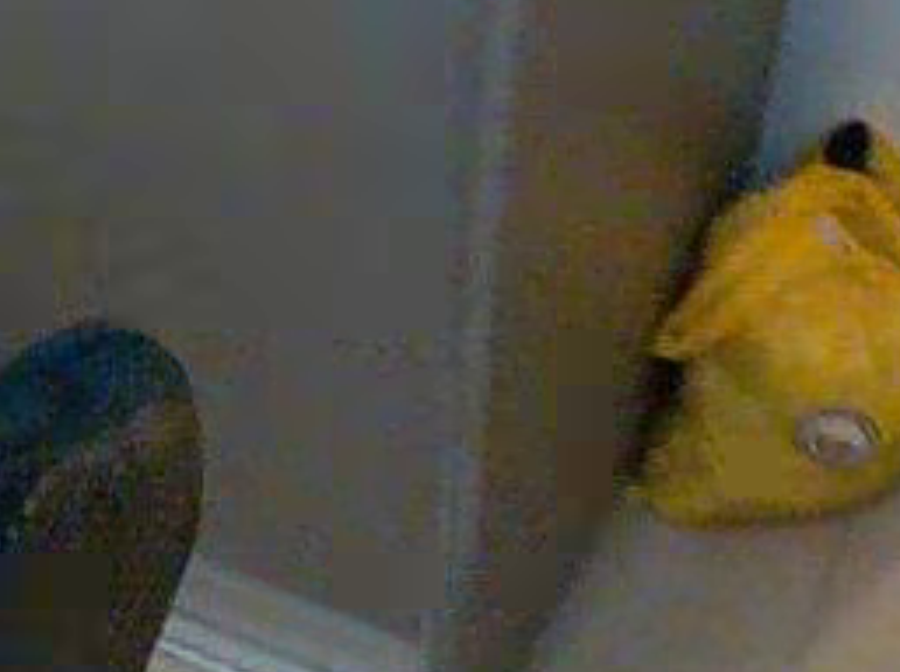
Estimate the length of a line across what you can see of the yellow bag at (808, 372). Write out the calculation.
Real size ~ 30.8 cm
Opposite edges: (797, 521), (826, 133)
Size in pixels = sqrt((826 - 797)**2 + (521 - 133)**2) = 389 px
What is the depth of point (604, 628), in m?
1.02
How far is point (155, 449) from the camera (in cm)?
9.1
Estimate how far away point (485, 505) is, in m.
0.80
